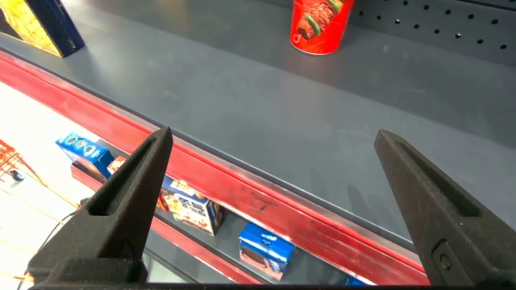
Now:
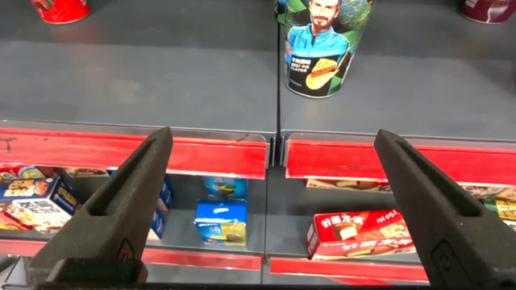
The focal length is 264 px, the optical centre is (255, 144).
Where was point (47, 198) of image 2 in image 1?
[204, 203]
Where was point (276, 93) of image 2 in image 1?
out of view
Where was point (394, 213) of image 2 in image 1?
out of view
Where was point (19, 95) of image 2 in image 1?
[275, 139]
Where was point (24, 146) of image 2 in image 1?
[282, 206]
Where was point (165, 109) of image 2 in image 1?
hidden
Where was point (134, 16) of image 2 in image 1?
[375, 66]
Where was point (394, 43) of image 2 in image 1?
out of view
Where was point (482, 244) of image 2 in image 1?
on the gripper
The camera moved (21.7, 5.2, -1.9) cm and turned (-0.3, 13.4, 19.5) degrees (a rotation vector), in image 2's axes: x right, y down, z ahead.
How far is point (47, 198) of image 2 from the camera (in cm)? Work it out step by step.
In image 1: (204, 203)
Lens distortion: small
Without the rotation = (204, 203) rotated by (0.3, -13.4, -19.5) degrees = (162, 231)
Disparity in x = 162 − 47 = 115 px
Pixels from centre = 162 − 255 = -93 px
Depth = (focal length × move right − pixels from centre × move ahead) ÷ disparity = (264 × 21.7 − (-93) × (-1.9)) ÷ 115 = (5728.8 − 176.7) ÷ 115 = 5552.1 ÷ 115 = 48.3 cm
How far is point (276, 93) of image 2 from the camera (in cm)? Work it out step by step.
In image 1: out of view, so can't triangulate
Depth by eye ≈ 28.8 cm
